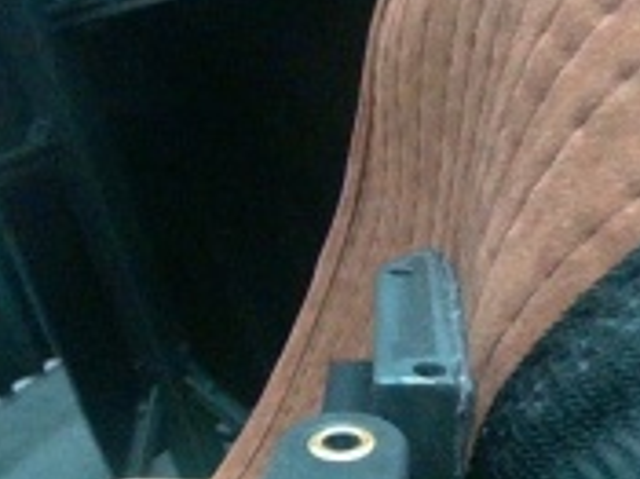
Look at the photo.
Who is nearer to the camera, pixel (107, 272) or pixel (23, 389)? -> Closer: pixel (107, 272)
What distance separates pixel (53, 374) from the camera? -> Depth: 2.59 m.
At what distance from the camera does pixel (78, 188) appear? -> About 1.39 m.
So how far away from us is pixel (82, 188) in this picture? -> 1.39 m.
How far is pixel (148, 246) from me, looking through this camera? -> Depth: 1.47 m.
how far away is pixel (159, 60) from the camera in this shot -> About 1.37 m from the camera.
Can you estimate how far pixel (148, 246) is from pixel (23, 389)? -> Looks like 1.31 m.
